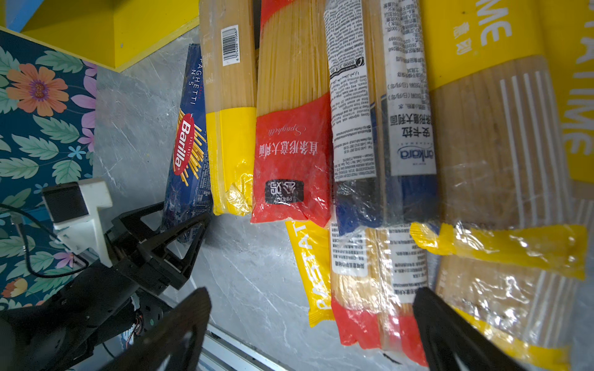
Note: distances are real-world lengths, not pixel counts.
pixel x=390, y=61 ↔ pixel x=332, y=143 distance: 7.6 cm
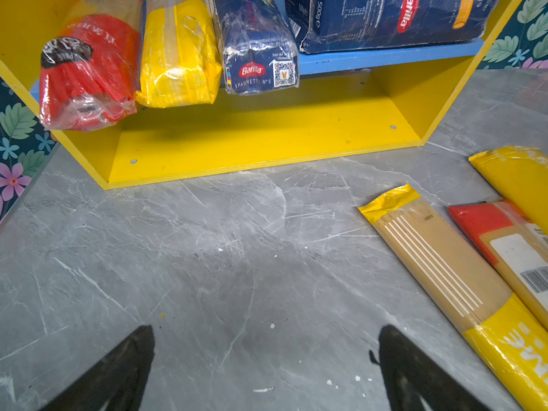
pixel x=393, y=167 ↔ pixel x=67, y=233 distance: 47.4 cm
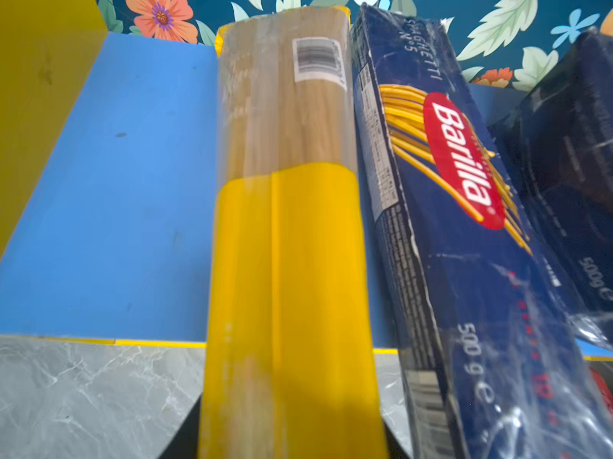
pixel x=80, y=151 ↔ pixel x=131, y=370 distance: 18.5 cm
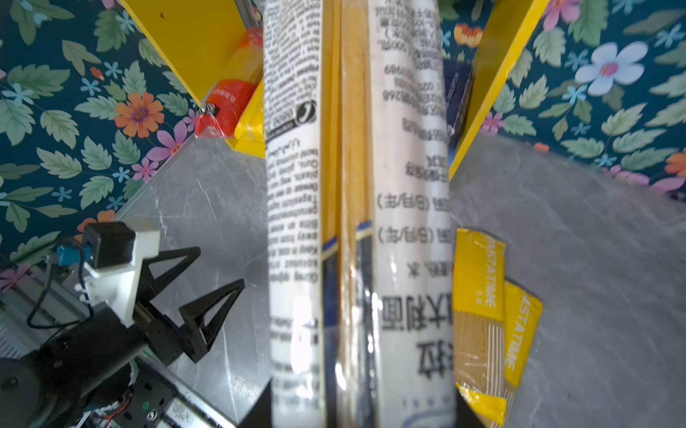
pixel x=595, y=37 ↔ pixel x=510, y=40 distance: 31.7 cm
